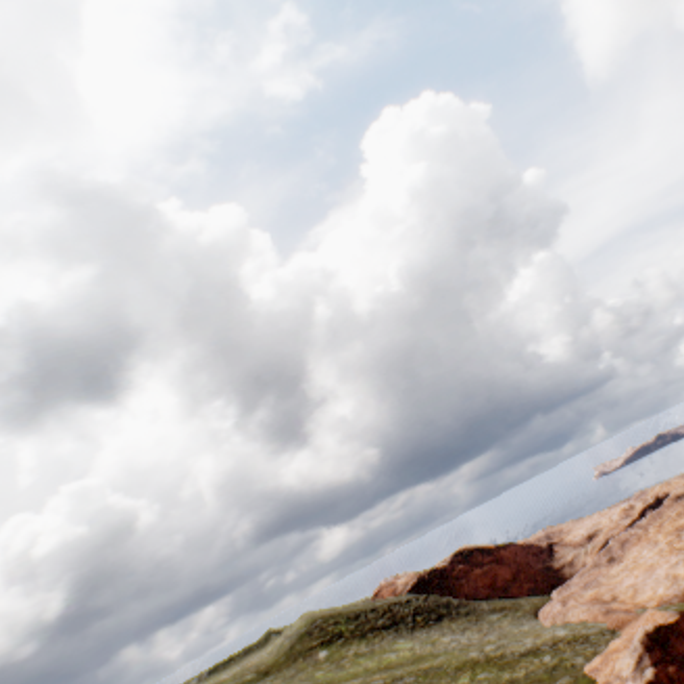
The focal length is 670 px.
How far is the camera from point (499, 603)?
6401cm

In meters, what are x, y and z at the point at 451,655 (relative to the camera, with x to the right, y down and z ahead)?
(7.89, 21.66, 45.49)

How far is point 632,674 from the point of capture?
2828cm

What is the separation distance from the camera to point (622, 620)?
4225cm

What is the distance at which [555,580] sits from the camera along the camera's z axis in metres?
77.1

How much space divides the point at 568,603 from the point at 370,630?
1823cm

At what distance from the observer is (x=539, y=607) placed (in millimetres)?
59859

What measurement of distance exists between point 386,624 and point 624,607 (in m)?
22.4

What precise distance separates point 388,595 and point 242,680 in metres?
22.0

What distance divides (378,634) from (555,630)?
63.4 feet

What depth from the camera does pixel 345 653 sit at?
5761 cm

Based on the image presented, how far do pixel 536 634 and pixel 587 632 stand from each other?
390 centimetres

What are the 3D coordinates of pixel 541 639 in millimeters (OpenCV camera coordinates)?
(13798, 20283, 43950)

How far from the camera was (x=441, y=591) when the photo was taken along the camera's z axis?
244ft

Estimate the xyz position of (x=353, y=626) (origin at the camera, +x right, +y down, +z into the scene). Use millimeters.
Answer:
(1670, 26291, 62317)

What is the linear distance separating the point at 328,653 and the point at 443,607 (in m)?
11.7

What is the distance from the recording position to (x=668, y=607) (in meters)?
44.1

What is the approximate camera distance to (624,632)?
3966 cm
